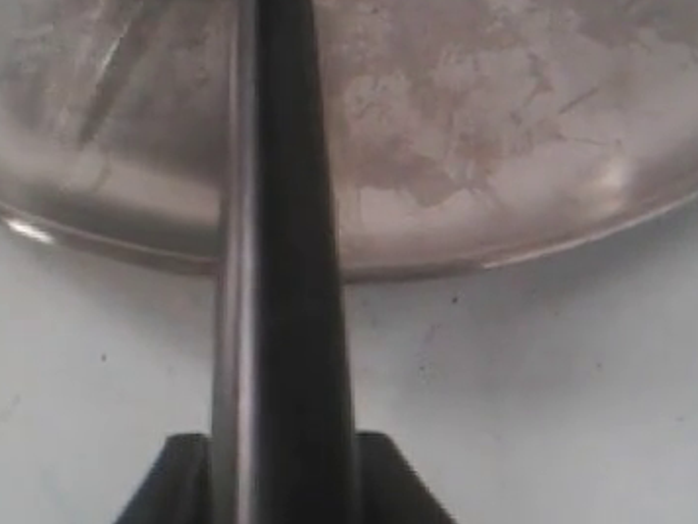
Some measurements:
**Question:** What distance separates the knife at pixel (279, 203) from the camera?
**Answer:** 11.1 cm, roughly.

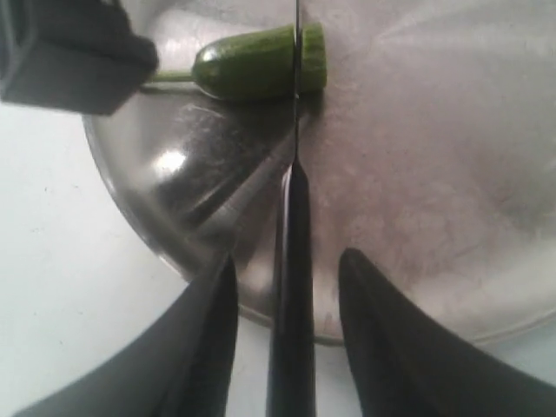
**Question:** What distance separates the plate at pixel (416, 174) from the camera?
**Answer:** 19.2 cm, roughly.

